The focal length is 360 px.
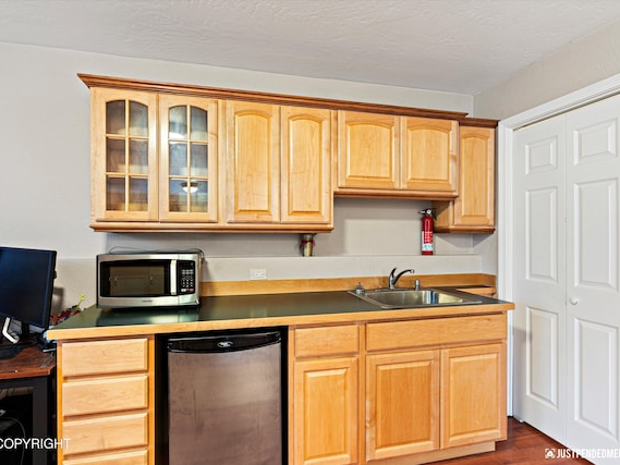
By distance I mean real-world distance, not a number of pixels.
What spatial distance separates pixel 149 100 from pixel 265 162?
736 mm

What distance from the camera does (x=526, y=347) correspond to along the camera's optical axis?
2.54 meters

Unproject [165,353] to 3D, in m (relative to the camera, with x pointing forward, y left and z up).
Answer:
(1.77, 0.72, -0.60)

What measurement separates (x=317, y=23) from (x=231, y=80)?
0.80 m

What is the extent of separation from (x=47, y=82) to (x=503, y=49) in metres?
2.81

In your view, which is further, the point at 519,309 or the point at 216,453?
the point at 519,309

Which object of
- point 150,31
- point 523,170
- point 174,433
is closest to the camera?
point 174,433

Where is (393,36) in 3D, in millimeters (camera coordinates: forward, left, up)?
(2088, -479, 1125)

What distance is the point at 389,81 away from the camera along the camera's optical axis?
272 centimetres

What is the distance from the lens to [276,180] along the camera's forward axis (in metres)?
2.22

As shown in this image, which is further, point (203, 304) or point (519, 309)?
point (519, 309)

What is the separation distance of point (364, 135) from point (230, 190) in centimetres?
94

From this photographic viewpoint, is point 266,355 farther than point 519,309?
No

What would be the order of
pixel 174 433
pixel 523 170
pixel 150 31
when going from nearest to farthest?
pixel 174 433 → pixel 150 31 → pixel 523 170

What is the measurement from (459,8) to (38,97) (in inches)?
96.3

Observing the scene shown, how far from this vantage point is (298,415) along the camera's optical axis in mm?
1833

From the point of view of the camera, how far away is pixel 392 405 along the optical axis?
6.43 ft

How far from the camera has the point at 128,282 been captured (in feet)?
6.24

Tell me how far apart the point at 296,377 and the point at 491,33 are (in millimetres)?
2165

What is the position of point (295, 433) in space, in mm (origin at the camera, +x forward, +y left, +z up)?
(1831, 74, -1024)

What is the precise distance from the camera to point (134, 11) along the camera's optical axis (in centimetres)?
182

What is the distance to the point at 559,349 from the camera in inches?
90.3

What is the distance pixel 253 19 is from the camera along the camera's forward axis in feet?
6.21
